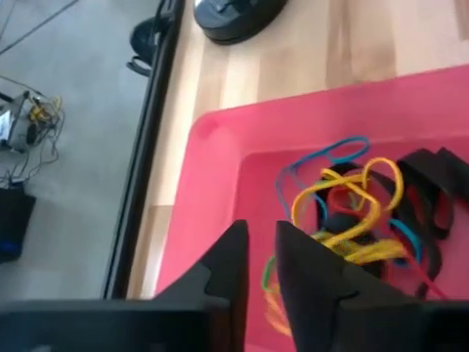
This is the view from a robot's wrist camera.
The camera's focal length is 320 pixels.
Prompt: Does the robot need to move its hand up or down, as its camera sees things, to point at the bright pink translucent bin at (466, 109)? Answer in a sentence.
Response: Head up to aim at the bright pink translucent bin.

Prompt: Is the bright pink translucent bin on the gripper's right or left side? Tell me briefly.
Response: That's right.

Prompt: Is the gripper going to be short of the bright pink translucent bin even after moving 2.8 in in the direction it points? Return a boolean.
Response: true

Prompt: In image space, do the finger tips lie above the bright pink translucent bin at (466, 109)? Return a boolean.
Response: False.

